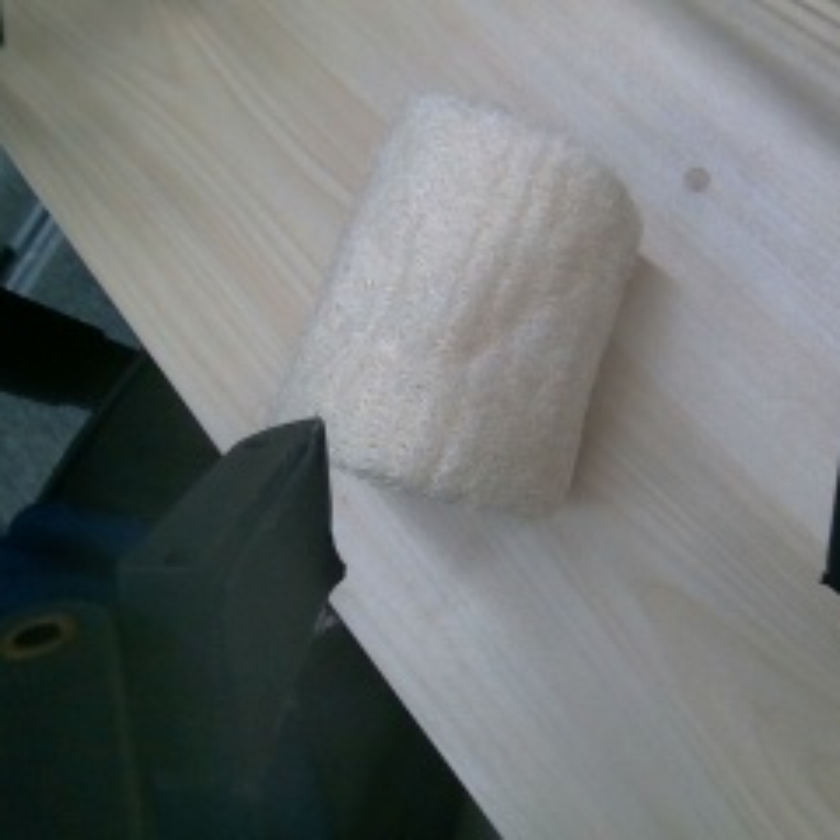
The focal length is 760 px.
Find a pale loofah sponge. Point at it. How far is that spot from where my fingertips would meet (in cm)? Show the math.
Where the fingertips would meet: at (573, 477), depth ~ 11.2 cm
Pale loofah sponge: at (449, 355), depth ~ 14.2 cm
Ahead = object depth - fingertip depth = 14.2 - 11.2 = 3.0 cm
Right of the fingertips ~ -2.1 cm
Down from the fingertips ~ -2.1 cm
Total distance = sqrt(ahead**2 + right**2 + down**2) = sqrt(3.0**2 + (-2.1)**2 + (-2.1)**2) = 4.2 cm
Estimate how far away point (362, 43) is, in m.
0.227
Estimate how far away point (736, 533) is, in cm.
17.5
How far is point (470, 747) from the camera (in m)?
0.197
